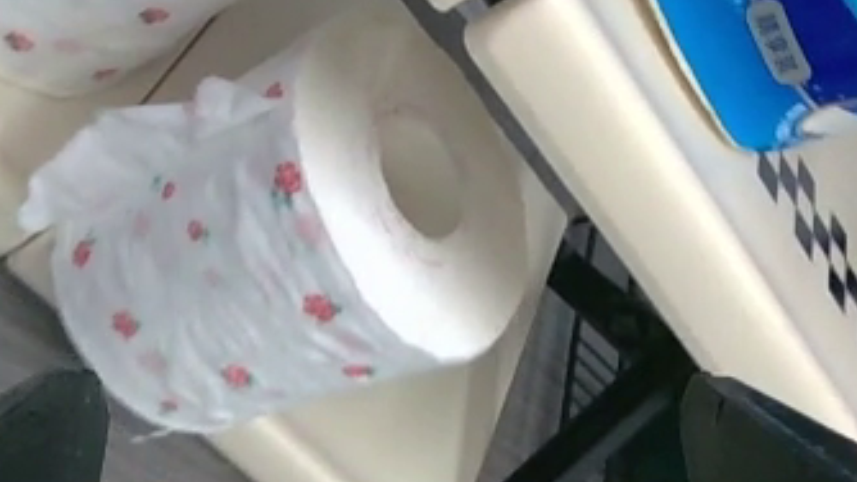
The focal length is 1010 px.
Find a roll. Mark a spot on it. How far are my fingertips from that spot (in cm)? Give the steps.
Where the fingertips would meet: at (393, 403), depth ≈ 14.9 cm
Roll: at (301, 234), depth ≈ 26.5 cm
Forward = object depth − fingertip depth = 26.5 − 14.9 = 11.6 cm
Right of the fingertips ≈ -2.7 cm
Down from the fingertips ≈ -3.0 cm
Straight-line distance = √(forward² + right² + down²) = √(11.6² + (-2.7)² + (-3.0)²) = 12.3 cm
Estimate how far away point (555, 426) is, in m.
0.566
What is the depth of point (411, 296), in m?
0.279
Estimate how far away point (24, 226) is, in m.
0.328
